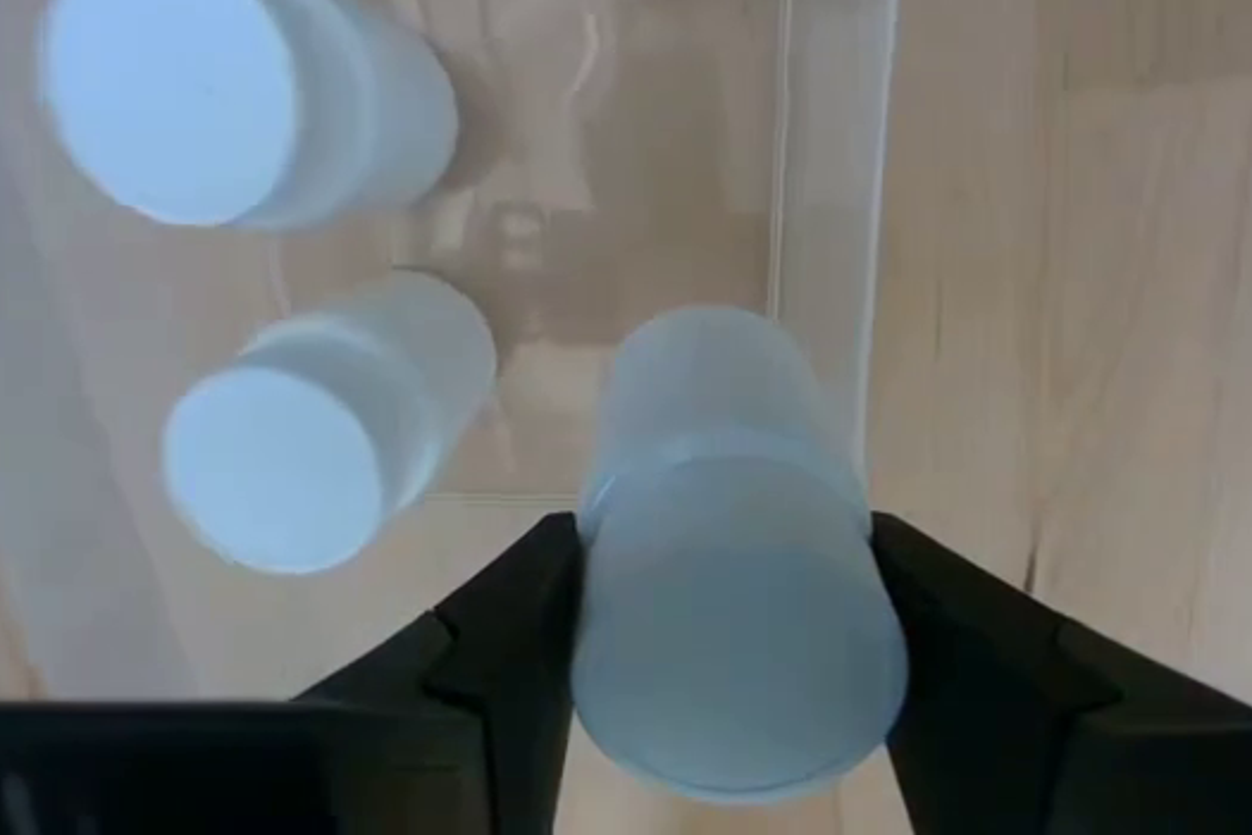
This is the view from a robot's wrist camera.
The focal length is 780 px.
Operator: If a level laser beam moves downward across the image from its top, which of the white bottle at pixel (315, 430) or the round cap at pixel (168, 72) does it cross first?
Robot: The round cap.
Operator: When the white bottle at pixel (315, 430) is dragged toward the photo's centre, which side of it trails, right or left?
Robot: Left.
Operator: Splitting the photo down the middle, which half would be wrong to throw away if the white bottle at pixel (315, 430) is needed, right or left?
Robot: Left.
